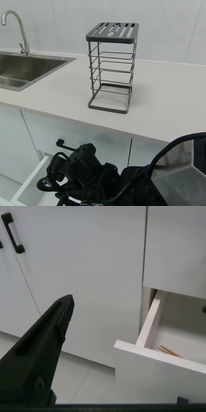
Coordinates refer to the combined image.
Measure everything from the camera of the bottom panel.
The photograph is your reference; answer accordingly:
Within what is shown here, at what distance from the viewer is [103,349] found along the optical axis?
0.697m

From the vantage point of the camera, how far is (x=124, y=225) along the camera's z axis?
15.49 inches

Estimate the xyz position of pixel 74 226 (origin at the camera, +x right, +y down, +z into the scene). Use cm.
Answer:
(-6.3, -18.7, 44.7)

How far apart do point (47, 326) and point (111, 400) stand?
0.705 meters

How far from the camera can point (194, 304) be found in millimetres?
628

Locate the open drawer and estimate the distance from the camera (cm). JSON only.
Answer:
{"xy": [179, 363], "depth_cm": 30.1}

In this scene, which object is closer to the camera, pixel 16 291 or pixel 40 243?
pixel 40 243

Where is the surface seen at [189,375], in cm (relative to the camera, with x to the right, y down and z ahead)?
(14.8, 11.5, 30.4)

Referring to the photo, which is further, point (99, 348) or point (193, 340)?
point (99, 348)

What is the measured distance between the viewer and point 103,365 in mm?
813

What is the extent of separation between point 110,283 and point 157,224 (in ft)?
0.632

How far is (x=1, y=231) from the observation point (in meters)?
0.553

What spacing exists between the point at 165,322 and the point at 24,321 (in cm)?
54.7

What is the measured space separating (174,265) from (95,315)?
29.5 cm

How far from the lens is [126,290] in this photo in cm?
49.3

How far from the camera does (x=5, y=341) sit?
3.295 ft

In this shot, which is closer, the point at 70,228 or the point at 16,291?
the point at 70,228

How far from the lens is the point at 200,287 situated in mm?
401
